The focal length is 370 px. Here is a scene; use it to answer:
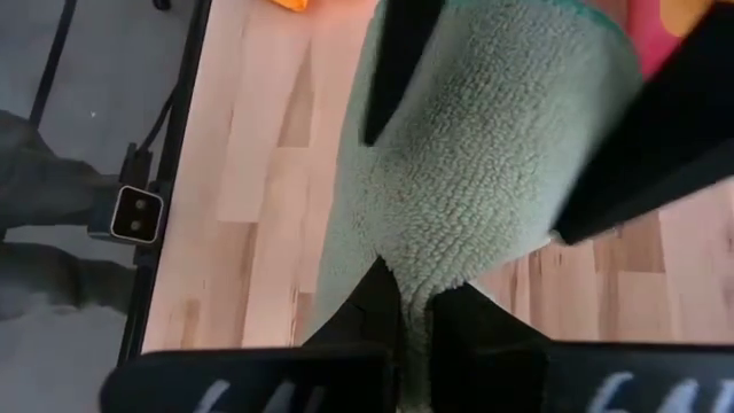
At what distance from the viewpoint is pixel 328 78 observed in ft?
1.125

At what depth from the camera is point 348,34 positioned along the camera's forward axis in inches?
13.77

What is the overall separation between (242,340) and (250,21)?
31.2 centimetres

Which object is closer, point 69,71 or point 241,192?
point 241,192

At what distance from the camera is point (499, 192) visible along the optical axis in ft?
0.291

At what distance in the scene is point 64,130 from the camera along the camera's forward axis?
5.367ft

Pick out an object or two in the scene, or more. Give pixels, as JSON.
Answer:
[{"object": "towel", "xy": [482, 149]}]

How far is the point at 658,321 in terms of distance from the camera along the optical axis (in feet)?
0.793

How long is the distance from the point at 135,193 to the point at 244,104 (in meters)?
0.125

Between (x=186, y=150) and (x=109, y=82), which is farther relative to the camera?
(x=109, y=82)

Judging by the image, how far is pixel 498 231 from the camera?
89 millimetres

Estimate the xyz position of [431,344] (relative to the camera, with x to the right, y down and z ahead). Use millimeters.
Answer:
(12, 28, 77)

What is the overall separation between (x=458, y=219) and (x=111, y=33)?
2.222 metres

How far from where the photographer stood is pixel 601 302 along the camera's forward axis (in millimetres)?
252

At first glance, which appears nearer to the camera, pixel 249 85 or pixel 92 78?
pixel 249 85

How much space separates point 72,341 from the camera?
1088 millimetres

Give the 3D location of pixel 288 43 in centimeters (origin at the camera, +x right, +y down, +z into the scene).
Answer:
(-8.3, -16.2, 36.3)

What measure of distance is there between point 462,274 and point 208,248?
0.294 m
